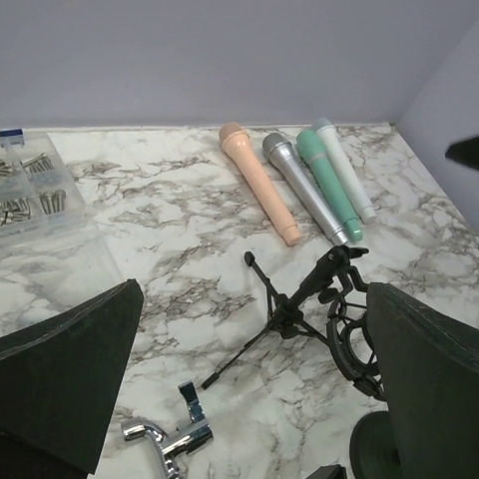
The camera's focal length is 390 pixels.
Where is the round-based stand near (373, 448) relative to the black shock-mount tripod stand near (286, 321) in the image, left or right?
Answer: Right
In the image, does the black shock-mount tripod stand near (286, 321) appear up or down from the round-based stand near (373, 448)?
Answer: Up
